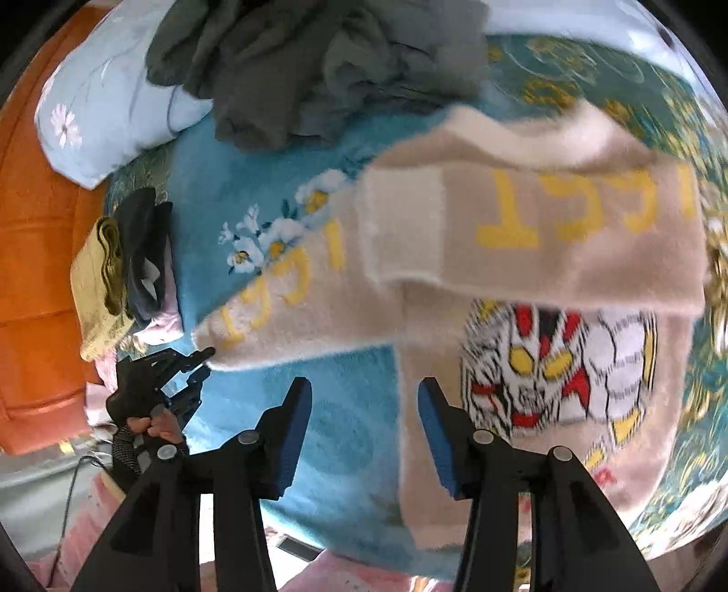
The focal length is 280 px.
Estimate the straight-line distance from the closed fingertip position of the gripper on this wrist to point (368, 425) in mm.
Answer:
182

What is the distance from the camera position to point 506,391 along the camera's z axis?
21.1cm

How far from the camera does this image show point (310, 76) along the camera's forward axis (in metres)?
0.200

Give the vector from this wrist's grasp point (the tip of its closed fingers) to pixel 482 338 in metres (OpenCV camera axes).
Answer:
(0.096, -0.014, 0.086)

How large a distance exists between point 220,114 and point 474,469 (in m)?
0.401

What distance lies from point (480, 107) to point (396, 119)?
3.35 inches

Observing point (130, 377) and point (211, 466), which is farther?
point (130, 377)

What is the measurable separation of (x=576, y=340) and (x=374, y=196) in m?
0.199

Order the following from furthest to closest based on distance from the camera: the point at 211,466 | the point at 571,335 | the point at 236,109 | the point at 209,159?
the point at 209,159 → the point at 236,109 → the point at 571,335 → the point at 211,466

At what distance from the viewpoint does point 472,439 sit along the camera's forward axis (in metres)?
0.074

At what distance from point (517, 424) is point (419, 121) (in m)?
0.295

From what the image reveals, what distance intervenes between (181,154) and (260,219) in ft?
0.831

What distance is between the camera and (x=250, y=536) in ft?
0.137

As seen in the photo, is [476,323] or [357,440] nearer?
[476,323]

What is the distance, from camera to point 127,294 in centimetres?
29.7

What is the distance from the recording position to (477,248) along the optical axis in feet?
0.557

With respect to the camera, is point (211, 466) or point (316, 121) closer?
point (211, 466)

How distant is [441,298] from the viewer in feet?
0.724

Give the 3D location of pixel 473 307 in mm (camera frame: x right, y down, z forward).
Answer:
(88, -3, 214)

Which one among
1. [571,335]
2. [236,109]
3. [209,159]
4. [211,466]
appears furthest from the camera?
[209,159]

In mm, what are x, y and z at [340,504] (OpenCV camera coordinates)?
(-33, 265, 318)

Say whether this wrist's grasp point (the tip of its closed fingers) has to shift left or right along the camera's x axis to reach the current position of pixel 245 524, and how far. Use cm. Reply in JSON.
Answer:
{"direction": "left", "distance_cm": 2.8}

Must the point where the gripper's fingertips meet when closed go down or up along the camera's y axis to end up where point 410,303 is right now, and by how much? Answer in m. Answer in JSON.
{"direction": "up", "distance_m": 0.043}

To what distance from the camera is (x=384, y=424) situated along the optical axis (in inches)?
11.03

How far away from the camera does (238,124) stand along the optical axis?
0.844ft

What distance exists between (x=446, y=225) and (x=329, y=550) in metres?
0.505

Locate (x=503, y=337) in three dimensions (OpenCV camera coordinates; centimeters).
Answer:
(11.3, 2.2, 20.8)
